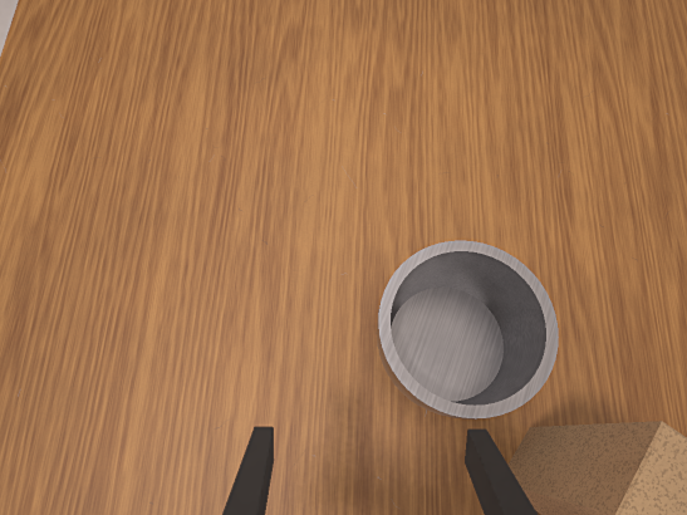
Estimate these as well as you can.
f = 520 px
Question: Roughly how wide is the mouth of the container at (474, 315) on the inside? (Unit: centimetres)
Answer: 6.0

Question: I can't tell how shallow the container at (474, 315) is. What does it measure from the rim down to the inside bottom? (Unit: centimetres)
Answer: 4.1

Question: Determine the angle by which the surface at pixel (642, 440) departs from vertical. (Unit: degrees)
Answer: 0

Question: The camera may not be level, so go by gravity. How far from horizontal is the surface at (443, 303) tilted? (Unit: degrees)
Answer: 0

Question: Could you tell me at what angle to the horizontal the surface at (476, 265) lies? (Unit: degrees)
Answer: 87

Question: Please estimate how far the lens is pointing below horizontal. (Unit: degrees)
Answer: 71

